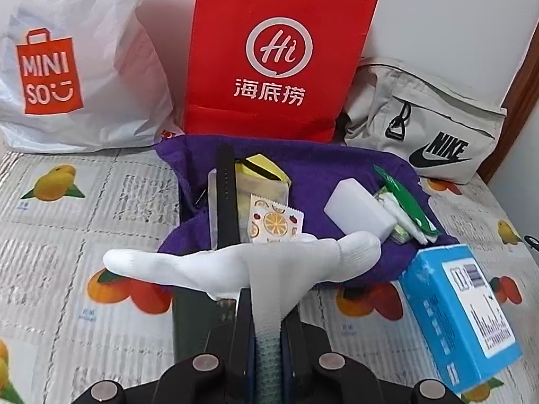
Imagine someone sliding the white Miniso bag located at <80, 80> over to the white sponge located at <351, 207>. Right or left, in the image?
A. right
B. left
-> A
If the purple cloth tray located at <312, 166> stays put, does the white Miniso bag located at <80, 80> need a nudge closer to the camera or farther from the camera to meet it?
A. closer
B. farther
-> B
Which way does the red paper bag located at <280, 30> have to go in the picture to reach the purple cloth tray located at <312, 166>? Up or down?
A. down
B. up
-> A
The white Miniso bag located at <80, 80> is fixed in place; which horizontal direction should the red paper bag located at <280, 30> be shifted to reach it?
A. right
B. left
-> B
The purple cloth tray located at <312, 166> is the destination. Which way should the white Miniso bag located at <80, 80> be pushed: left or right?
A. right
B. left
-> A
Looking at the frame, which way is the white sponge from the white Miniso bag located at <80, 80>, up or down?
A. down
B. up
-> A
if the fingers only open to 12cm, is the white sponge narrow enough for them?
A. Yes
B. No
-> A
